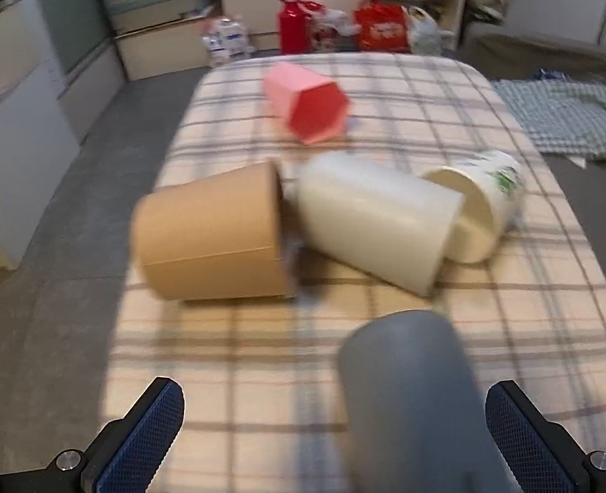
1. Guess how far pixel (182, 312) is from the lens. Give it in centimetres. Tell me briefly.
The z-distance from the camera to pixel (182, 312) is 25 centimetres.
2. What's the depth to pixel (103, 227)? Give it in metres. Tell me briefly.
From the viewpoint of this photo, pixel (103, 227) is 1.03 metres away.
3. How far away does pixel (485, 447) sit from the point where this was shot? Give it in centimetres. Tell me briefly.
The range from the camera to pixel (485, 447) is 13 centimetres.
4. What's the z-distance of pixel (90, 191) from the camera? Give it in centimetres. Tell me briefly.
In this image, the depth of pixel (90, 191) is roughly 114 centimetres.
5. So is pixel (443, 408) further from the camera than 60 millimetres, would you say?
Yes.
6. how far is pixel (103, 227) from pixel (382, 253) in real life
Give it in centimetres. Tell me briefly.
The 3D distance between pixel (382, 253) and pixel (103, 227) comes to 105 centimetres.
